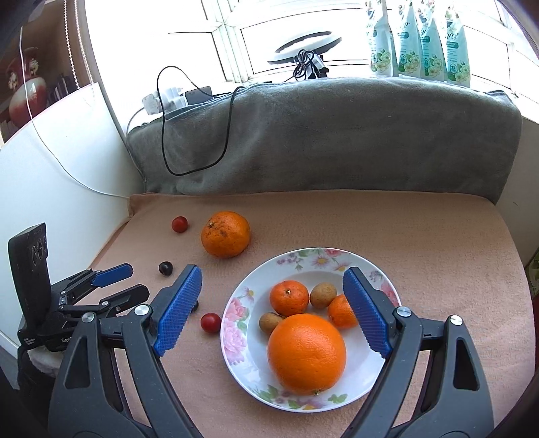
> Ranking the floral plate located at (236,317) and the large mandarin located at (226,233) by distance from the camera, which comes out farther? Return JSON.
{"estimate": "large mandarin"}
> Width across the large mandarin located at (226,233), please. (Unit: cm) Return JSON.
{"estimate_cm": 6.7}
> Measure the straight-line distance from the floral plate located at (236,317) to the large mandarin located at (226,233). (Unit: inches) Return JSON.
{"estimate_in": 4.5}
